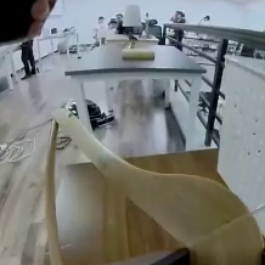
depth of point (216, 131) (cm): 133.2
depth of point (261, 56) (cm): 388.9
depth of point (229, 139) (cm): 27.1
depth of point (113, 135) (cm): 198.7
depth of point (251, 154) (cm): 21.0
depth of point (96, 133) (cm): 206.1
